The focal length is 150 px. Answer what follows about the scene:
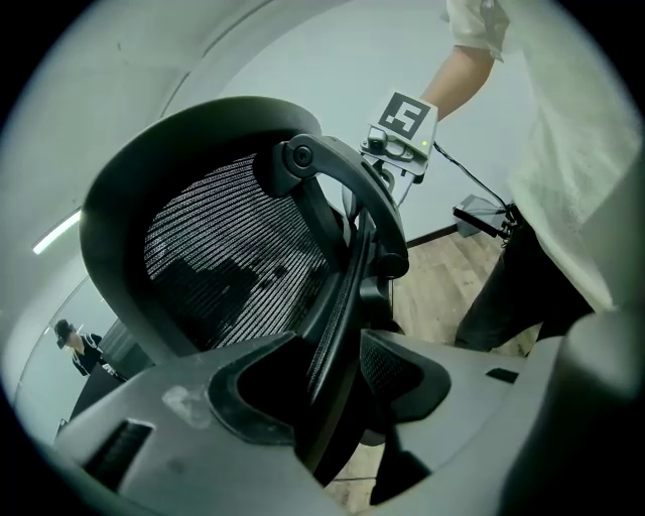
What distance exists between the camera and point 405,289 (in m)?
1.219

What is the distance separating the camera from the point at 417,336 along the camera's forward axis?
871 millimetres

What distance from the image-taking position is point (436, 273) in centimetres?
114.7

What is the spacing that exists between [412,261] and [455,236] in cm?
56.6

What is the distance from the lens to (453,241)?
1285 millimetres

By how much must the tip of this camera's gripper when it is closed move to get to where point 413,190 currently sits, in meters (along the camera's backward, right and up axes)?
(-1.144, 0.838, 0.677)

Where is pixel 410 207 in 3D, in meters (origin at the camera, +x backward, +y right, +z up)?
(-1.355, 0.858, 0.495)

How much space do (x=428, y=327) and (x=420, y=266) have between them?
62.2 centimetres

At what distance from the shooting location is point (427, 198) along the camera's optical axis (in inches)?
49.30

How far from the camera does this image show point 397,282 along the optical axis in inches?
52.39

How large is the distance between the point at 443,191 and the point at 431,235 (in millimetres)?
480

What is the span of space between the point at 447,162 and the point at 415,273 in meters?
1.066

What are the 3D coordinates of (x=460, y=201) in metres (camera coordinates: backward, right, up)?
(-1.162, 1.346, 0.554)

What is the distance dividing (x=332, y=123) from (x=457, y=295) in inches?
68.67

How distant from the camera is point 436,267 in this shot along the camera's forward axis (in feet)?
3.914

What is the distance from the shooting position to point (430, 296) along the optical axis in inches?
40.60

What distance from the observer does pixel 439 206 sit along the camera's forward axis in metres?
1.258

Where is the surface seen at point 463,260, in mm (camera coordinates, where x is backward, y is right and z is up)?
(-1070, 1226, -33)

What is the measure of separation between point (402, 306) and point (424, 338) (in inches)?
12.35
